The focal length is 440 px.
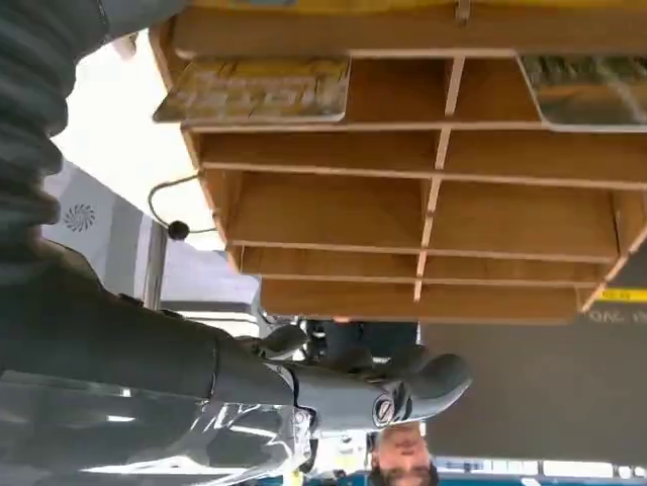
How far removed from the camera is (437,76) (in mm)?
175

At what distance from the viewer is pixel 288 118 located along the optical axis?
0.123 m

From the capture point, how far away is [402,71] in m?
0.178

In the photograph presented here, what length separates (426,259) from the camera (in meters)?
0.246

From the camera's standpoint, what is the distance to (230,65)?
0.489ft

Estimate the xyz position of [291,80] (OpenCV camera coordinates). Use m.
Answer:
(-0.010, -0.051, 0.138)

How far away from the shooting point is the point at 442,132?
16.6cm

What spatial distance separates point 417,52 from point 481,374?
0.279 m

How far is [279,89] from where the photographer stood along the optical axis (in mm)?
134

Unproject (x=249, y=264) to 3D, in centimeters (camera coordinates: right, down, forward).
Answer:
(-4.0, 1.2, 24.6)

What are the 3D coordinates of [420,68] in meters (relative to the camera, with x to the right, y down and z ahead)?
(0.040, -0.072, 0.179)

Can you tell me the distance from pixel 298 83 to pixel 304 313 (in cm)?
15.9

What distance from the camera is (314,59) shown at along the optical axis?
148mm

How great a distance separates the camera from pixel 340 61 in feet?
0.475

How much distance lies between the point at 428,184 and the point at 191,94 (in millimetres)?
111
